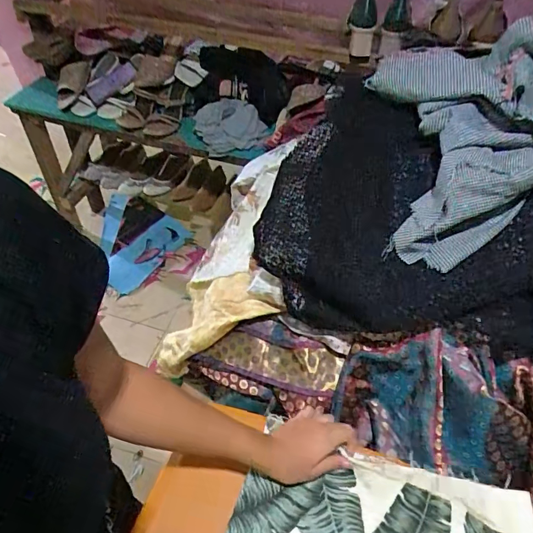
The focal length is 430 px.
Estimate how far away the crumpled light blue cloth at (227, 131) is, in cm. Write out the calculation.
Endpoints: (197, 135), (259, 117)
Real size ~ 18.1 cm
Size in pixels = sqrt((259 - 197)**2 + (135 - 117)**2) = 65 px
Distance = focal length * real size / size in pixels = 430 * 18.1 / 65 = 119.7 cm
